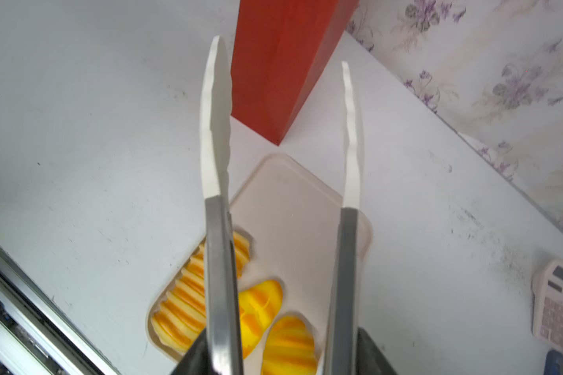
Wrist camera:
<question>Give the up/down error between the gripper's forward axis and the glossy yellow roll at (288, 367), measured in the wrist camera view. In metres, please.</question>
<answer>Shift 0.225 metres down to line up.</answer>
<question>With respect to the gripper, is the glossy yellow roll at (288, 367) located on the left or on the right?</question>
<answer>Right for the glossy yellow roll at (288, 367).</answer>
<question>For the beige tray at (286, 206), what's the left/right correction for the gripper? In metres, please.</question>
<answer>I'd say 0.009 metres to the right.</answer>
<question>I'd like the distance from the camera to the beige tray at (286, 206). In metres, please.</question>
<answer>The depth is 0.430 metres.</answer>
<question>Please estimate how far the glossy yellow roll at (288, 367) lies ahead of the gripper tips along its pointing axis. In metres, please.</question>
<answer>The glossy yellow roll at (288, 367) is 0.131 metres ahead.</answer>
